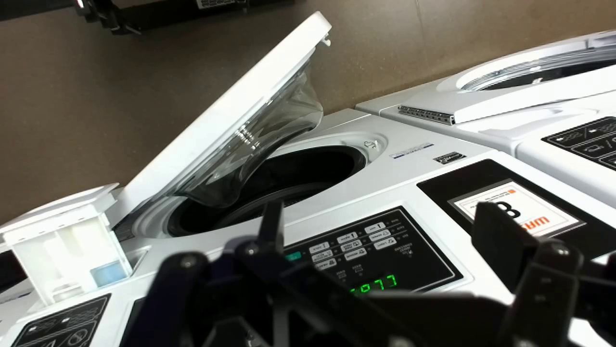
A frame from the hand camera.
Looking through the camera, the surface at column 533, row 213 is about 35.8cm away.
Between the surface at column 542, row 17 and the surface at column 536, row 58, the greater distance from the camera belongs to the surface at column 542, row 17.
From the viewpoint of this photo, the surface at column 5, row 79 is 109.6cm away.
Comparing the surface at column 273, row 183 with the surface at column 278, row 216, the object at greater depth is the surface at column 273, row 183.
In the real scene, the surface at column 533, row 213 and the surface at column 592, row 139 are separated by 17.1cm, point to point.
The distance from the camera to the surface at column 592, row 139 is 44.0cm.
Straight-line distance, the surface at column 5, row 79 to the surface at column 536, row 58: 153.9cm.
